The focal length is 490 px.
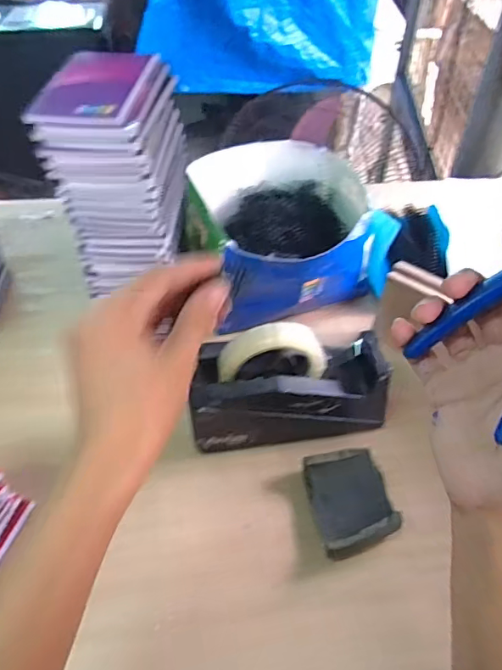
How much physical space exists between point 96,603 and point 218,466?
0.160 meters

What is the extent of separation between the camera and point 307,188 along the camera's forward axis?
70.9 cm

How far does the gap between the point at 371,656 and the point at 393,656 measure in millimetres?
17

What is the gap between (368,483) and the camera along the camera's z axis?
46.7 cm

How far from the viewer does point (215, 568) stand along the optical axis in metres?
0.448

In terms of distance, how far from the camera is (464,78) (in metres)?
1.086

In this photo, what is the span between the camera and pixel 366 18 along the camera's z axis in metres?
1.759

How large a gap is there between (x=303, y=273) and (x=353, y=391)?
0.465 feet

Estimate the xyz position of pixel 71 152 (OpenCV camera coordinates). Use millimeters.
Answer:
(-152, -155, 419)

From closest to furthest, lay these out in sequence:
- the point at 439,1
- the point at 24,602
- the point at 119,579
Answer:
the point at 24,602 → the point at 119,579 → the point at 439,1

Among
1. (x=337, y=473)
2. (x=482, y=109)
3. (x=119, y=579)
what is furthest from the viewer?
(x=482, y=109)

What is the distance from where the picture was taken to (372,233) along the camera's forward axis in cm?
59.6

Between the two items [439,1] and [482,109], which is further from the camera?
[439,1]

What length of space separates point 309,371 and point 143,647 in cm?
28.0

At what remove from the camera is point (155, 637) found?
41.7 centimetres

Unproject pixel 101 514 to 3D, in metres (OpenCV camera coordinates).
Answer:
(-0.070, 0.084, 0.232)

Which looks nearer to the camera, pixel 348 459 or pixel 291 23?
pixel 348 459

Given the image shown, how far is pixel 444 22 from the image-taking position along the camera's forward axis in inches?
61.17

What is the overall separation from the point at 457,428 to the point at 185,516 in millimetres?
299

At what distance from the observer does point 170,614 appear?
42.7cm

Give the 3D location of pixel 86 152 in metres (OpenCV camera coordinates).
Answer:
(-0.140, -0.155, 0.420)

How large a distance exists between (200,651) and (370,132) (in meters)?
2.065
